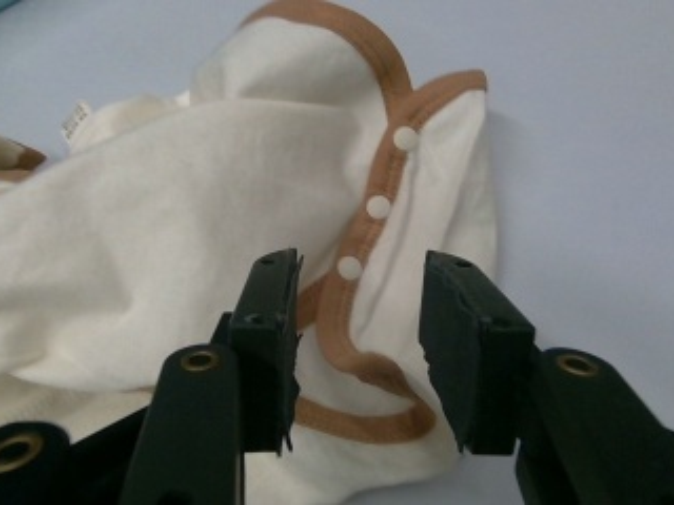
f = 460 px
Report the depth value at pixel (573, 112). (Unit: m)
The depth is 0.202 metres.

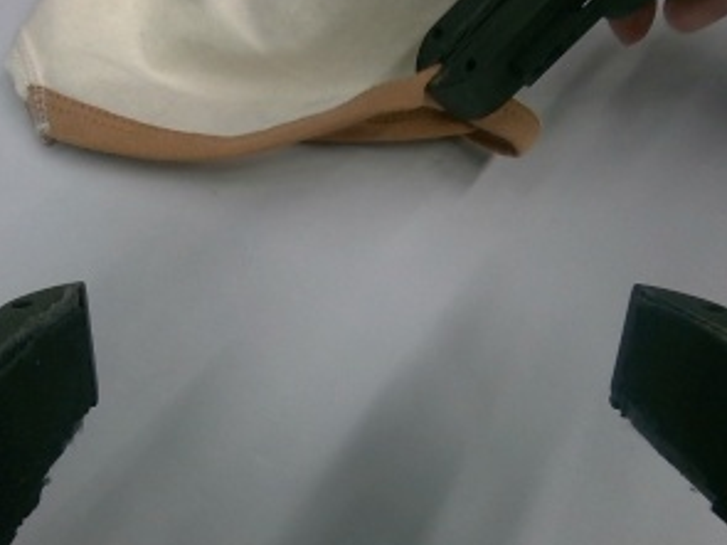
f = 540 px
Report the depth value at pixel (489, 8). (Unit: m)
The depth is 0.142 metres.

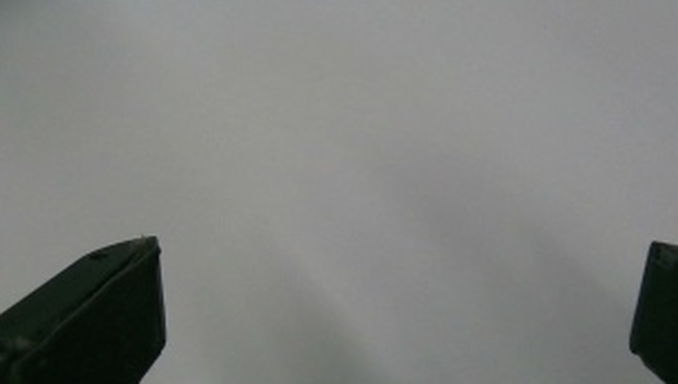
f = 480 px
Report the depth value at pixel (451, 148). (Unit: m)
The depth is 0.199 metres.

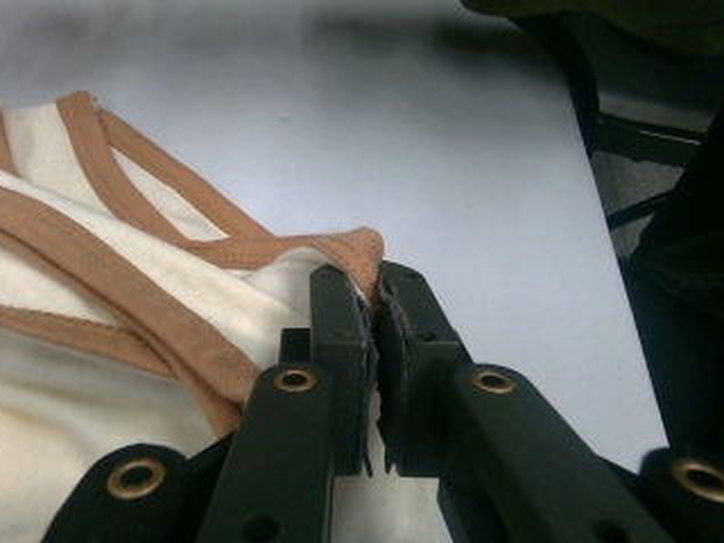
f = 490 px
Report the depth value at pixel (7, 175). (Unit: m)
The depth is 0.143 metres.

